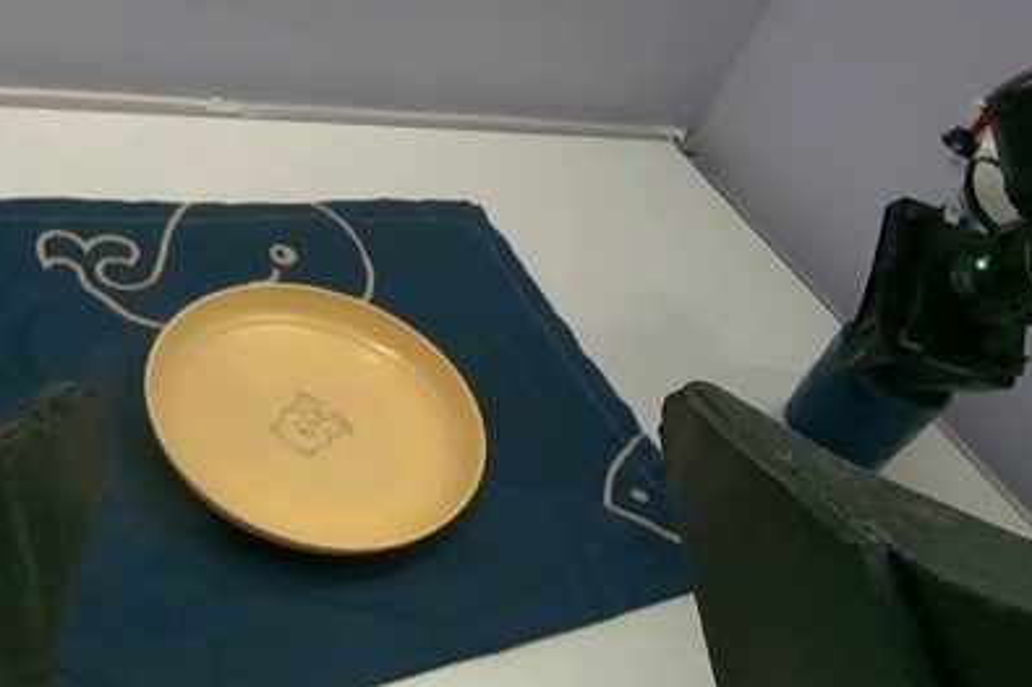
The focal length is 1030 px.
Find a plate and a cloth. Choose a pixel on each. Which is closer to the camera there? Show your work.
Plate: at (306, 414), depth: about 59.9 cm
Cloth: at (202, 630), depth: about 47.3 cm
Compare the depths: 47.3 < 59.9
Closer to the camera: cloth
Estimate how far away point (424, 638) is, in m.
0.513
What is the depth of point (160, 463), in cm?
53.5
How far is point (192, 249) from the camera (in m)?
0.676
